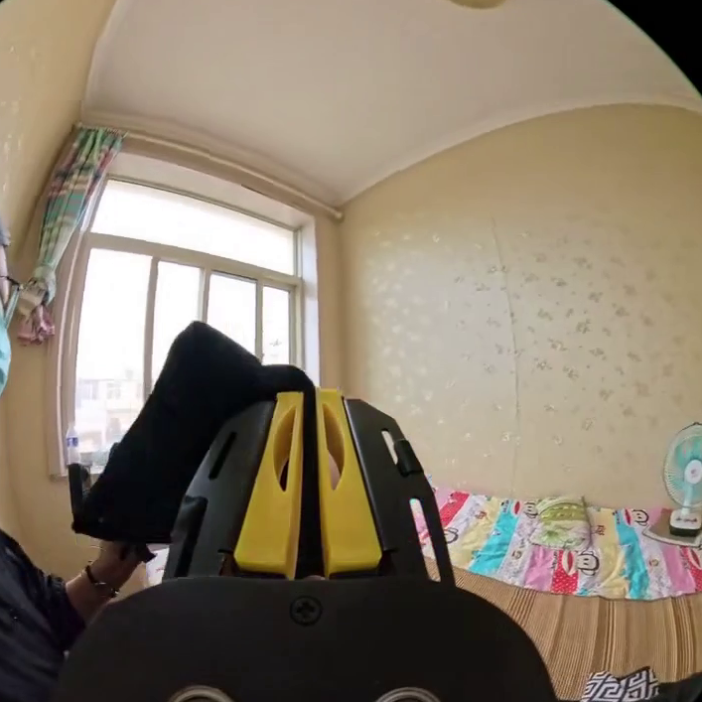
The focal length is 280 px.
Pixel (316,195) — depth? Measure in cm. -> about 236.5 cm
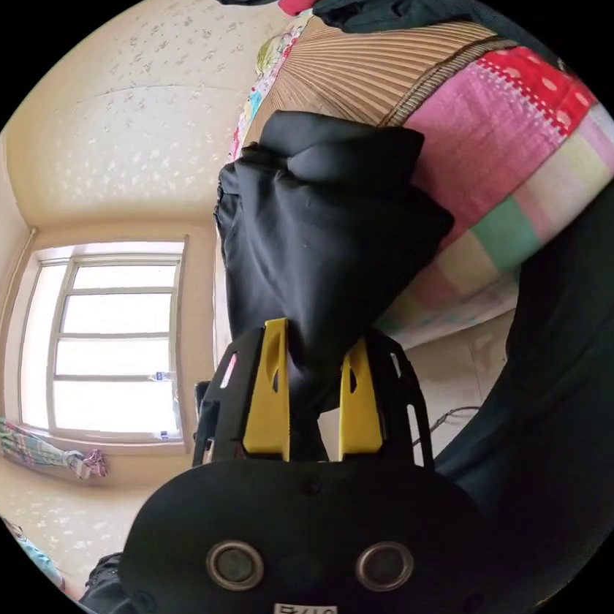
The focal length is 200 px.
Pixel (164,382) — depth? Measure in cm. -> about 130.2 cm
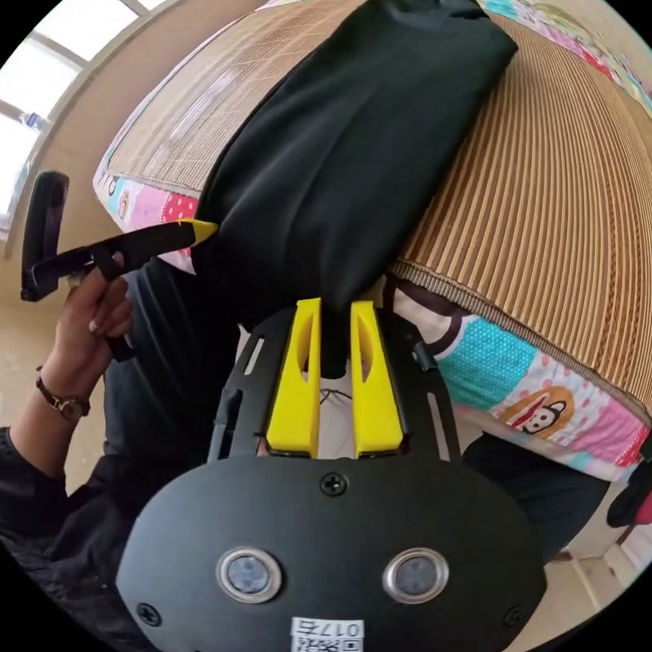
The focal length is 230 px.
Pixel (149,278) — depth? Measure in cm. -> about 25.4 cm
